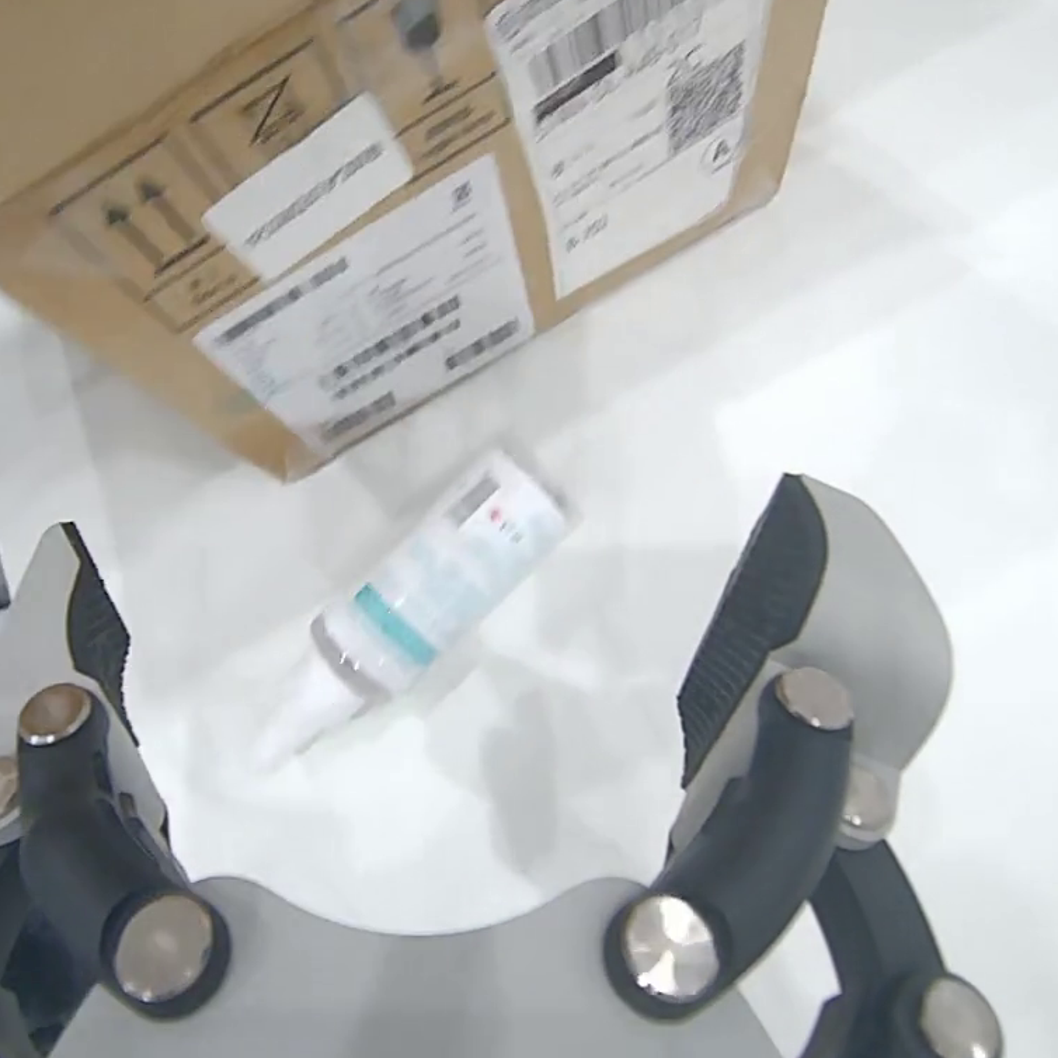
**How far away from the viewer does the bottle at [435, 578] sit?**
approximately 22.7 cm

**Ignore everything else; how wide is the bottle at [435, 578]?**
approximately 3.5 cm

